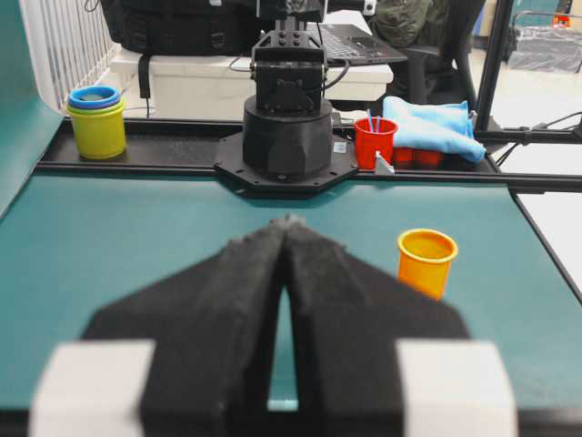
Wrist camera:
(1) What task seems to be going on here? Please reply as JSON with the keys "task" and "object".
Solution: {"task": "reaching toward a cup, perhaps to pick it up", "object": "orange-yellow cup"}
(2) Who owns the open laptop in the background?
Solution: I can't tell from the photo who owns the laptop.
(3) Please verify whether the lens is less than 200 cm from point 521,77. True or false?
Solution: false
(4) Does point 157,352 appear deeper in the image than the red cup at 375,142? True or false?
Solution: false
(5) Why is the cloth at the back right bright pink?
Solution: It's light blue, not pink.
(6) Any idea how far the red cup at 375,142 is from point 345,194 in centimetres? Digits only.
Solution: 8.9
